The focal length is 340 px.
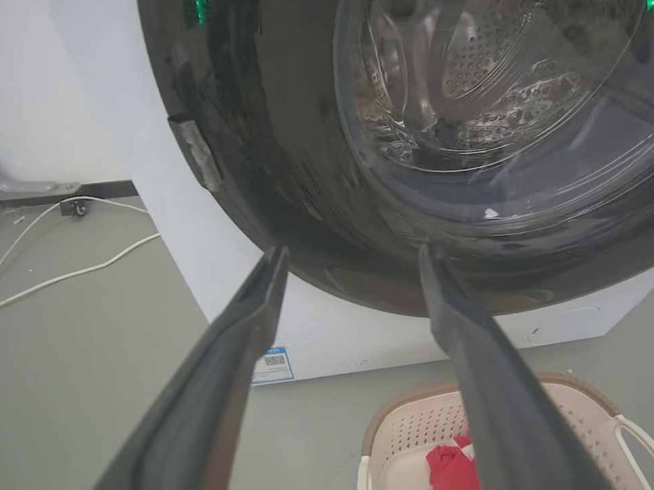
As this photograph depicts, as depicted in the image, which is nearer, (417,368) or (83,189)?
(417,368)

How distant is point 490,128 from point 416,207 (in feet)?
0.351

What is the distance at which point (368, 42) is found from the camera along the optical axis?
22.8cm

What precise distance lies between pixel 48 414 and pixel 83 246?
43.6cm

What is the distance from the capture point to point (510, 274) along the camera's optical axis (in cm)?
32.7

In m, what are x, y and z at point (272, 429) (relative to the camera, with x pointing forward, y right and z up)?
(0.527, -0.083, -0.283)

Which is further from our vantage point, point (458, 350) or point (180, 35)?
point (180, 35)

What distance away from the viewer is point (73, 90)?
2.602ft

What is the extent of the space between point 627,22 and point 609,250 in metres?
0.207

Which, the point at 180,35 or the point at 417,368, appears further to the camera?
the point at 417,368

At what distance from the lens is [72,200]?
0.972 m

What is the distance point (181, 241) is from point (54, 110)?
796 mm

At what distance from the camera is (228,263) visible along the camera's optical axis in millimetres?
335

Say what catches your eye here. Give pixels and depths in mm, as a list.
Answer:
- basket (404, 435): 444 mm

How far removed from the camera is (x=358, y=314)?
420 millimetres

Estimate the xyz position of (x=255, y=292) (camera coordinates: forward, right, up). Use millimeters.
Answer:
(88, -18, -12)

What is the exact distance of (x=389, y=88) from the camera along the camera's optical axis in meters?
0.259

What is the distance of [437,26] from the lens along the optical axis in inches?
9.20
